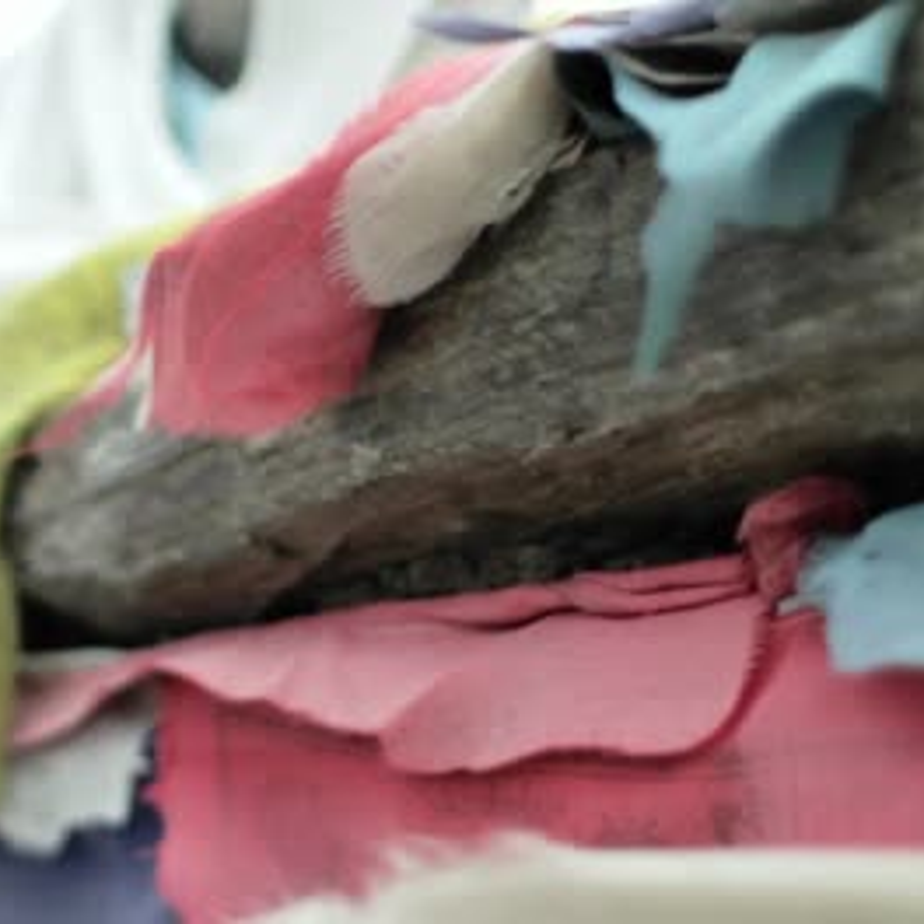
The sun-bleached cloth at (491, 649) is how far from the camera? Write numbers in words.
Five hundred thirty-six millimetres
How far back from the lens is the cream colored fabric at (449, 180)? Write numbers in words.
Four hundred eighty-eight millimetres
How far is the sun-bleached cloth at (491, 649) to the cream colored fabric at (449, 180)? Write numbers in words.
One hundred twenty-nine millimetres
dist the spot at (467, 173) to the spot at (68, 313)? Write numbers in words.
Two hundred sixty-one millimetres
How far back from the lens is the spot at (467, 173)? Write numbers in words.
Four hundred eighty-six millimetres
